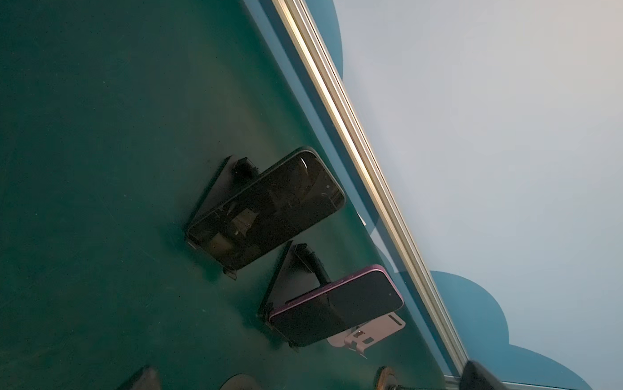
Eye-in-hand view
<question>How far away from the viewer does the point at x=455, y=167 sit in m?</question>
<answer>0.487</answer>
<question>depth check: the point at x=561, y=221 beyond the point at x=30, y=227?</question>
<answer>Yes</answer>
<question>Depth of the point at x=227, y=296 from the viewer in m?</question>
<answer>0.325</answer>
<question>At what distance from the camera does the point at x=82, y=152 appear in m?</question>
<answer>0.247</answer>
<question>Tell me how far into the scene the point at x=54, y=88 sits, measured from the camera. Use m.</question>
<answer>0.240</answer>
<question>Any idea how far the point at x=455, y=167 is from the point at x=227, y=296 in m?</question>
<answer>0.393</answer>
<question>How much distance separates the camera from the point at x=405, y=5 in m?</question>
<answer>0.396</answer>
